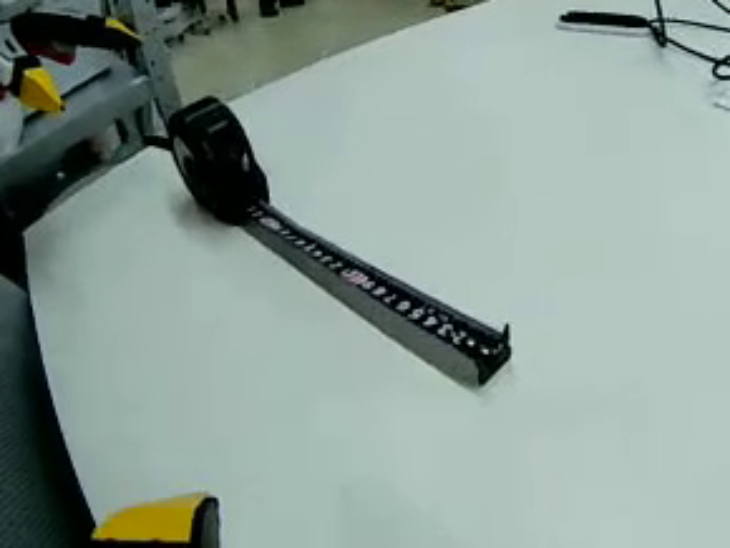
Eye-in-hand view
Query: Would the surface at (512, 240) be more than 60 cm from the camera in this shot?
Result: no
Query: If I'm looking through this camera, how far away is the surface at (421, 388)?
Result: 26 cm
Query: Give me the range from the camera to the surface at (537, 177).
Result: 37 cm
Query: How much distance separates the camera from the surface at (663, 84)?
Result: 46 cm
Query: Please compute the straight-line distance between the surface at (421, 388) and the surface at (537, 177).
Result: 20 cm
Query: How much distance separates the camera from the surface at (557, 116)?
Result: 44 cm
